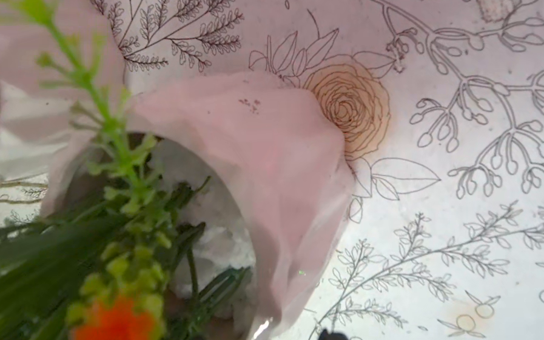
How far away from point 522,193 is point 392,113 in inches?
2.10

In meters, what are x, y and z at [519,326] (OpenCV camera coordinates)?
(0.096, 0.056, 0.166)

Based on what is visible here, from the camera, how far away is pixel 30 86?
159 mm

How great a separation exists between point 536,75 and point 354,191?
0.077 metres

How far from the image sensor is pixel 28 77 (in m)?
0.158

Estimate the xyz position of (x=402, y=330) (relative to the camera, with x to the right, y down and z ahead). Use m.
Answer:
(0.057, 0.064, 0.185)

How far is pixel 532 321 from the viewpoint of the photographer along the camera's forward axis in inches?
6.44

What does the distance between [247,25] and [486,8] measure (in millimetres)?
93

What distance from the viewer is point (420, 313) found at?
0.180 m

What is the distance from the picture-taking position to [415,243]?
0.173 m

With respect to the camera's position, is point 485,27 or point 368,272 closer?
point 485,27

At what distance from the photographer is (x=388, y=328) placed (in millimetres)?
187

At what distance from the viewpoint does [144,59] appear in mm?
200

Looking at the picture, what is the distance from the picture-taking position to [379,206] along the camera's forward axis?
6.86 inches

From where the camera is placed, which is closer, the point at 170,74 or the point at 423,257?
the point at 423,257

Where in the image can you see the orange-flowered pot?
[257, 163]

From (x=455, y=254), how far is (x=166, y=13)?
0.527 ft
